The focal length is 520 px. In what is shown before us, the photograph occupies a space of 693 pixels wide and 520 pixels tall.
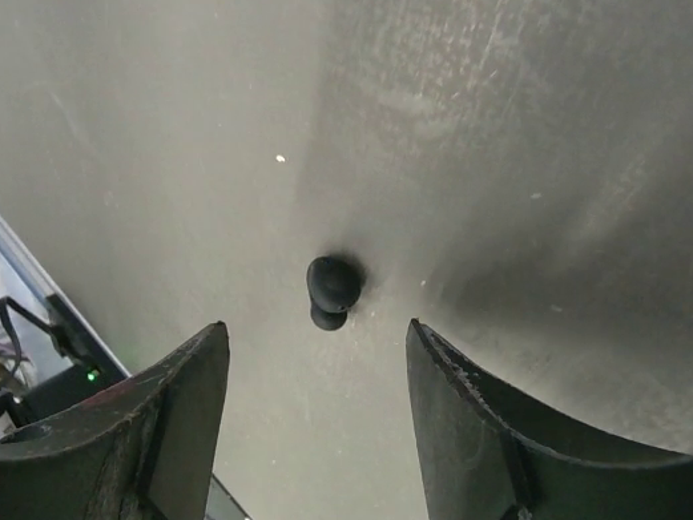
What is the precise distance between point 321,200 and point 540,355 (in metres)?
0.080

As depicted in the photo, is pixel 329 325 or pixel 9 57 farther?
pixel 9 57

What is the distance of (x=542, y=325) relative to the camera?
0.432 feet

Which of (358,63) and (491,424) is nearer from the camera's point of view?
(491,424)

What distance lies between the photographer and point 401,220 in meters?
0.149

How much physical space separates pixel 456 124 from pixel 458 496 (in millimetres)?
81

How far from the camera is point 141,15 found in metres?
0.193

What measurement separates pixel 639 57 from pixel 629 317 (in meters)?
0.054

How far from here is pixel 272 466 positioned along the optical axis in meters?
0.291

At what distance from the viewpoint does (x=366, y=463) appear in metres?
0.218

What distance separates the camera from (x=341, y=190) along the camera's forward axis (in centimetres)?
16.0

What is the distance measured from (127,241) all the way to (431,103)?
0.229 metres

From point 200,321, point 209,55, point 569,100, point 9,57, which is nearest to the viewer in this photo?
point 569,100

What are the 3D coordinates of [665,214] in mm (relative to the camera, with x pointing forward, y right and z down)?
(102, 62, -9)

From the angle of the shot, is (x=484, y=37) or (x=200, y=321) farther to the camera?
(x=200, y=321)

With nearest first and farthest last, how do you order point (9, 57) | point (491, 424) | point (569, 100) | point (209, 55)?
1. point (491, 424)
2. point (569, 100)
3. point (209, 55)
4. point (9, 57)

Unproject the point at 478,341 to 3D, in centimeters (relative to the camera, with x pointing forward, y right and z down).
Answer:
(14.8, 3.7, 2.3)

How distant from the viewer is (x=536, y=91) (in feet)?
0.356

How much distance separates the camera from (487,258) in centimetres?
13.4

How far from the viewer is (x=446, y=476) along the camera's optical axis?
0.336 feet

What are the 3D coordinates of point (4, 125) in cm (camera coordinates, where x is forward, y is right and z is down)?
(36.7, -24.8, -9.7)

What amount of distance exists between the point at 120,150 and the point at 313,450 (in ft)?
0.570

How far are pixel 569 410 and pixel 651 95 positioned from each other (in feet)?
0.264
